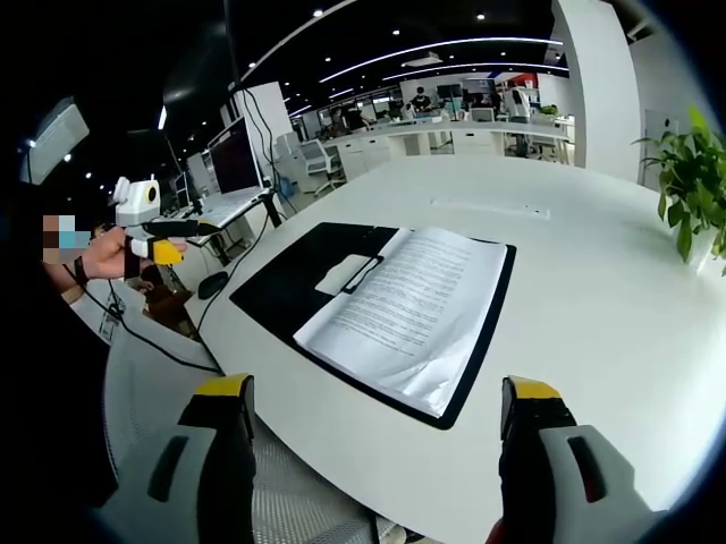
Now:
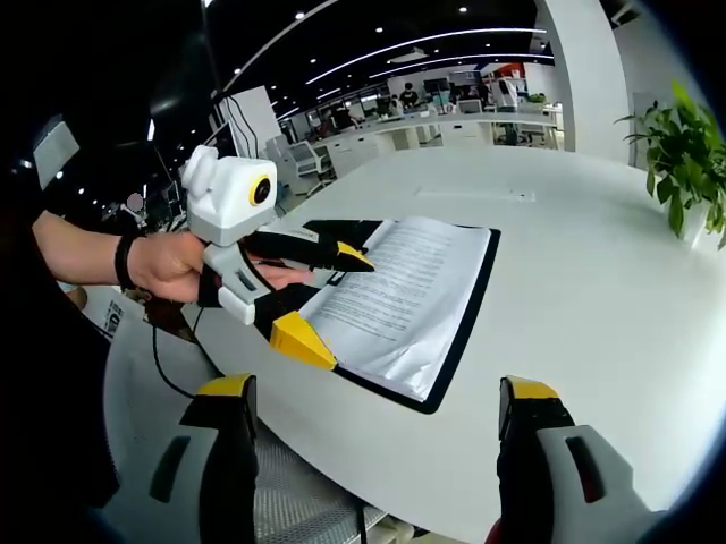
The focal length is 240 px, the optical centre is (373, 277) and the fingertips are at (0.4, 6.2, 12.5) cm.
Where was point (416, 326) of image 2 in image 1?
[434, 342]
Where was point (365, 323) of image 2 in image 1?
[382, 336]
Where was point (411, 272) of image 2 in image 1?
[429, 285]
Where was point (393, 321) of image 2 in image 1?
[411, 335]
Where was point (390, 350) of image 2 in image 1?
[409, 366]
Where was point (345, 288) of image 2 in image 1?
[361, 298]
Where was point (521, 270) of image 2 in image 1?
[536, 288]
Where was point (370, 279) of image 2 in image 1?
[387, 290]
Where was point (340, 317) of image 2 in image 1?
[356, 328]
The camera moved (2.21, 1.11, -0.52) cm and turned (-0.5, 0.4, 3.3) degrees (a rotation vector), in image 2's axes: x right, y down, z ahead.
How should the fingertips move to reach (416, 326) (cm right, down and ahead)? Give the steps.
In image 1: (434, 342)
Lens distortion: too large to triangulate
Depth: about 25.9 cm
Right of the camera = (x - centre x) * depth / focal length = (416 - 373) * 25.9 / 240 = 4.6 cm
Down from the camera = (y - centre y) * depth / focal length = (326 - 277) * 25.9 / 240 = 5.3 cm
Offset = (right, down, depth) - fingertips = (4.6, 5.3, 25.9) - (0.4, 6.2, 12.5) = (4.2, -0.9, 13.4) cm
If I closed now, would that point be between the fingertips? no
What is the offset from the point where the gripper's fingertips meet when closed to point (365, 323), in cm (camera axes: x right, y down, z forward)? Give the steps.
In image 1: (382, 336)
Lens distortion: small
With the camera's turn undone = (382, 336) rotated by (0.5, -0.4, -3.3) degrees = (384, 333)
Disparity in x = 384 - 365 = 19 px
Pixels from centre = 384 - 373 = 11 px
Depth = (focal length * move right - pixels from centre * move ahead) / disparity = (240 * 2.21 - 11 * (-0.52)) / 19 = (530.4 - (-5.72)) / 19 = 536.12 / 19 = 28.2 cm
Right of the camera = (x - centre x) * depth / focal length = (365 - 373) * 28.2 / 240 = -0.9 cm
Down from the camera = (y - centre y) * depth / focal length = (323 - 277) * 28.2 / 240 = 5.4 cm
Offset = (right, down, depth) - fingertips = (-0.9, 5.4, 28.2) - (0.4, 6.2, 12.5) = (-1.3, -0.8, 15.7) cm
If I closed now, would that point be between the fingertips? no
